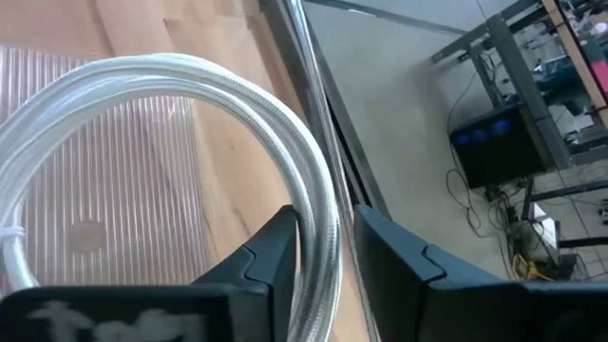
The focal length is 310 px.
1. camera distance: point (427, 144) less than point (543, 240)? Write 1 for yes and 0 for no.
1
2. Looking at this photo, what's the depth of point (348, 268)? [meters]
Around 0.25 m.
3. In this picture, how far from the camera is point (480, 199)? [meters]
Around 2.47 m.
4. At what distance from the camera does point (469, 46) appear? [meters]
Around 2.67 m.
